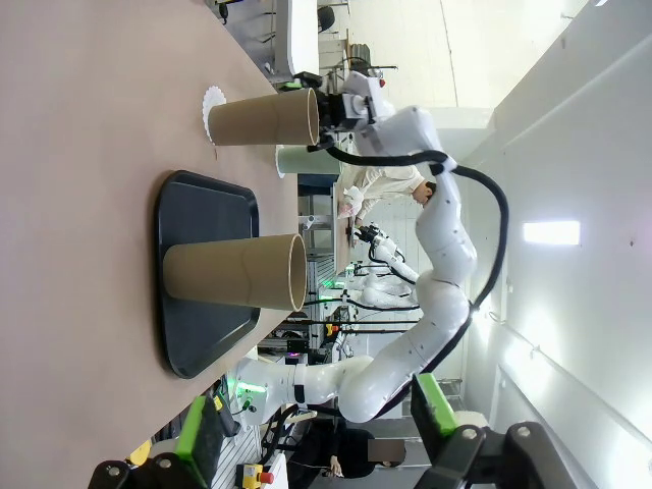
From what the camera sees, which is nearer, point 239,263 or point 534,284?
point 239,263

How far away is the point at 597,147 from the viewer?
204.4cm

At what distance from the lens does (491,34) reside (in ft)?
11.56

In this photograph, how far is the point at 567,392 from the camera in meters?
2.27

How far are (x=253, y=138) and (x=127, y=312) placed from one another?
307mm

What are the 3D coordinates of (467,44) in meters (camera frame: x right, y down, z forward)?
(1.739, -2.450, 3.643)

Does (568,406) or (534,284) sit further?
(534,284)

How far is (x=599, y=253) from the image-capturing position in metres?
2.08

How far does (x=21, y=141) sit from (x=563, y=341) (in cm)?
323.1

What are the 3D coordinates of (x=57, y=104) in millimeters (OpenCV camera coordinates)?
(-211, -119, 228)

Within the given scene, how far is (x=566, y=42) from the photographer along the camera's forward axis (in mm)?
2171

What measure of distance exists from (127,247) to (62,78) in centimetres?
18.1

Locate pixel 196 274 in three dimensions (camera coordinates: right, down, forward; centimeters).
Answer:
(-13.3, 2.4, 38.4)

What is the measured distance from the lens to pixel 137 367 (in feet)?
1.15

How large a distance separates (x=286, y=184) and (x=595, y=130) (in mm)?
2422

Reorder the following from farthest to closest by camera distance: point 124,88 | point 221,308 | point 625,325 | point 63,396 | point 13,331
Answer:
point 625,325
point 221,308
point 124,88
point 63,396
point 13,331

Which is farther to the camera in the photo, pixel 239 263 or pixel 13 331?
pixel 239 263

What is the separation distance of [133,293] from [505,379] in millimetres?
4016

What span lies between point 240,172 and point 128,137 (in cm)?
33.5

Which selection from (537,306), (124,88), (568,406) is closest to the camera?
(124,88)

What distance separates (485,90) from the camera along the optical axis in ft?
12.38

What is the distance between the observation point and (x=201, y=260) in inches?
15.20

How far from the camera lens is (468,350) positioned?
4.63 meters
